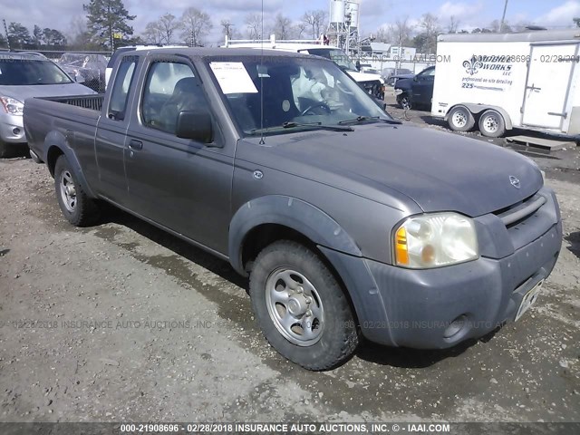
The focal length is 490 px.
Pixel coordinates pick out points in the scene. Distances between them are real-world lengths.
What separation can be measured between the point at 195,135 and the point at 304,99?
1004mm

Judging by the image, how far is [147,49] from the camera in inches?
168

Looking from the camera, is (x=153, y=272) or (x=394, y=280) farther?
(x=153, y=272)

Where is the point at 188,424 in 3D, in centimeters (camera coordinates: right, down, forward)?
(-55, 112, 264)

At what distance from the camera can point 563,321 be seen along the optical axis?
364 centimetres

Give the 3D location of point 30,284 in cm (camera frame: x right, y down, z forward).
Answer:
(-225, 58, 421)

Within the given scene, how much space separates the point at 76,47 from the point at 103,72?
38.4m

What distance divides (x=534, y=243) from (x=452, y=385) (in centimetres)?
98

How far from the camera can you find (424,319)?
243 centimetres

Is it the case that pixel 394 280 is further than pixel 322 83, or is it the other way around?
pixel 322 83

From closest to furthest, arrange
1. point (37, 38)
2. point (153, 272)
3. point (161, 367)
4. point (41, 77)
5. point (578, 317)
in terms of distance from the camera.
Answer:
point (161, 367)
point (578, 317)
point (153, 272)
point (41, 77)
point (37, 38)

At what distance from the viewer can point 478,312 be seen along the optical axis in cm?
252

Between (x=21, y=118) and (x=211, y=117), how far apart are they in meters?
7.20

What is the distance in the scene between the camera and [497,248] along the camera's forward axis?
254cm

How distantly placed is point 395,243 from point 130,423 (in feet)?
5.66

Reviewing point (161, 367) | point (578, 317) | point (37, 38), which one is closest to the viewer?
point (161, 367)

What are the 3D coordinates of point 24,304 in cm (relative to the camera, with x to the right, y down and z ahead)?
(-212, 70, 387)

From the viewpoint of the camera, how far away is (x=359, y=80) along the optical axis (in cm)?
1580

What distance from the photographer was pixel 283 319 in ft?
10.4

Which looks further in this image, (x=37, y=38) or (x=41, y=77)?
(x=37, y=38)

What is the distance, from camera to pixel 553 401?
9.18ft

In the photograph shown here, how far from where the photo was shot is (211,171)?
11.0 feet

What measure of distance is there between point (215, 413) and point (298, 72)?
2675mm
